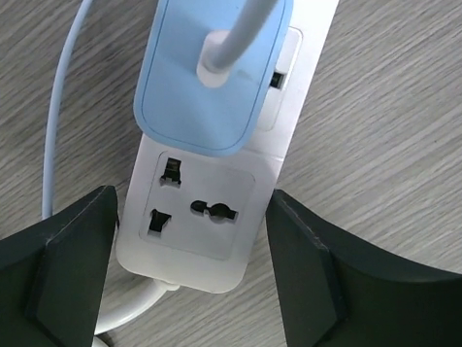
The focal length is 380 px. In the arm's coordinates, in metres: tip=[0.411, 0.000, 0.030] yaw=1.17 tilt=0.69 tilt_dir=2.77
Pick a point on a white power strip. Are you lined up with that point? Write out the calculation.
White power strip: pixel (196, 207)
Going straight down, the gripper lands at: (189, 199)
Error right in the picture ≈ 0.004 m
Error up in the picture ≈ 0.002 m
Picture right, in the arm's axes = (cos(yaw), sin(yaw)) = (cos(1.17), sin(1.17)) = (0.390, 0.921)
Picture up, in the arm's axes = (-sin(yaw), cos(yaw)) = (-0.921, 0.390)
Move = error right × picture right + error up × picture up = 0.004 × (0.390, 0.921) + 0.002 × (-0.921, 0.390) = (0.000, 0.004) m
Goal = tip + move = (0.411, 0.000) + (0.000, 0.004) = (0.411, 0.004) m
Length of the move = √(0.000² + 0.004²) = 0.004 m
Lined up (within 0.02 m)? 0.004 < 0.02, so yes
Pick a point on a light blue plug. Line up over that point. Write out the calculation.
Light blue plug: pixel (191, 117)
Going straight down, the gripper lands at: (189, 199)
Error right in the picture ≈ 0.003 m
Error up in the picture ≈ 0.035 m
Picture right, in the arm's axes = (cos(yaw), sin(yaw)) = (cos(1.17), sin(1.17)) = (0.390, 0.921)
Picture up, in the arm's axes = (-sin(yaw), cos(yaw)) = (-0.921, 0.390)
Move = error right × picture right + error up × picture up = 0.003 × (0.390, 0.921) + 0.035 × (-0.921, 0.390) = (-0.031, 0.016) m
Goal = tip + move = (0.411, 0.000) + (-0.031, 0.016) = (0.380, 0.016) m
Length of the move = √((-0.031)² + 0.016²) = 0.035 m
Lined up already (within 0.02 m)? 0.035 ≥ 0.02, so no
